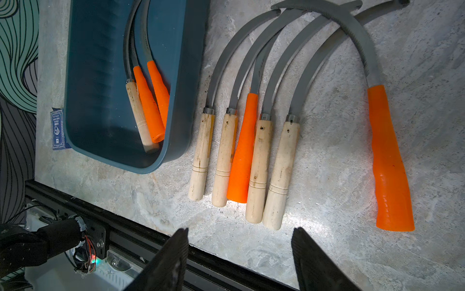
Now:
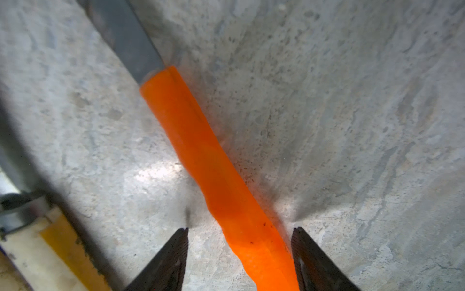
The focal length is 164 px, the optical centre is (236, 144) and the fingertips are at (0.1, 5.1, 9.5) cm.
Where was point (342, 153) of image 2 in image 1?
[456, 143]
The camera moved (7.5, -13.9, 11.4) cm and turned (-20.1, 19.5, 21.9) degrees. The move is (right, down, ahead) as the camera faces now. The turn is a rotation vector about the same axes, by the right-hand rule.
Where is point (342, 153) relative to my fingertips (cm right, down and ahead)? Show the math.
In image 1: (456, 143)
Lens distortion: small
With the camera's turn undone = (456, 143) rotated by (20.1, -19.5, -21.9) degrees = (341, 33)
Shift in y = 33 - 153 = -120 px
Pixels from centre = 33 - 144 = -111 px
Depth = (focal length × move down - pixels from centre × move ahead) / shift = (164 × (-13.9) - (-111) × 11.4) / (-120) = (-2279.6 - (-1265.4)) / (-120) = -1014.2 / (-120) = 8.5 cm
Right of the camera = (x - centre x) × depth / focal length = (342 - 236) × 8.5 / 164 = 5.5 cm
Down from the camera = (y - centre y) × depth / focal length = (153 - 144) × 8.5 / 164 = 0.5 cm
From the fingertips = (right, down, depth) - fingertips = (5.5, 0.5, 8.5) - (0.1, 5.1, 9.5) = (5.4, -4.6, -1.0) cm
Between the fingers? no
